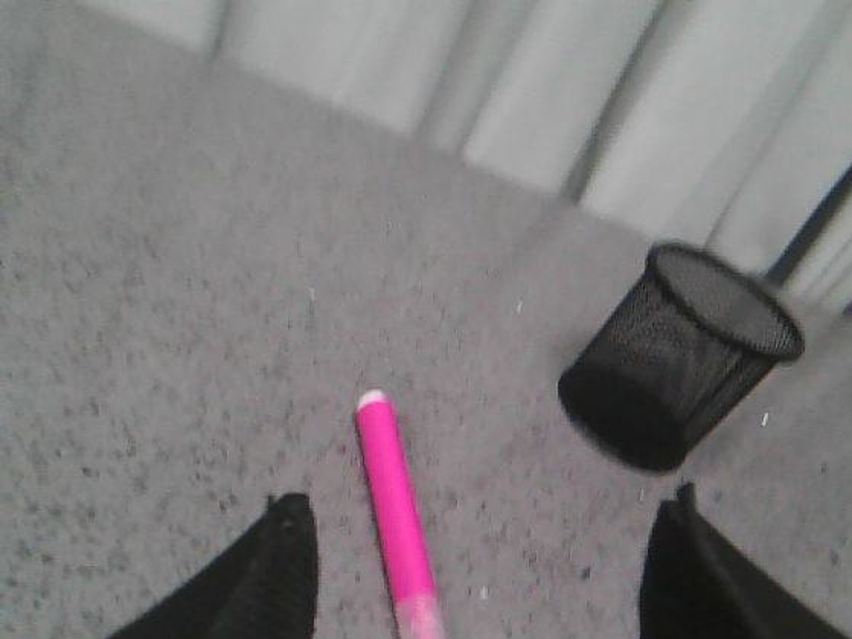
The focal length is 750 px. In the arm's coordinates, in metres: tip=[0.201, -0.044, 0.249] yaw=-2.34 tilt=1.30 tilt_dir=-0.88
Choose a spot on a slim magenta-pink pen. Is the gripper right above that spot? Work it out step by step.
Slim magenta-pink pen: at (400, 566)
Where the gripper would land: below the picture
Offset right in the picture ≈ 0.028 m
Offset up in the picture ≈ 0.095 m
Picture right, in the arm's axes = (cos(yaw), sin(yaw)) = (cos(-2.34), sin(-2.34)) = (-0.696, -0.718)
Picture up, in the arm's axes = (-sin(yaw), cos(yaw)) = (0.718, -0.696)
Move = offset right · picture right + offset up · picture up = 0.028 · (-0.696, -0.718) + 0.095 · (0.718, -0.696) = (0.049, -0.086) m
Target = tip + move = (0.201, -0.044) + (0.049, -0.086) = (0.250, -0.130) m
Length of the move = √(0.049² + (-0.086)²) = 0.099 m
Lined up (within 0.02 m)? 0.099 ≥ 0.02, so no
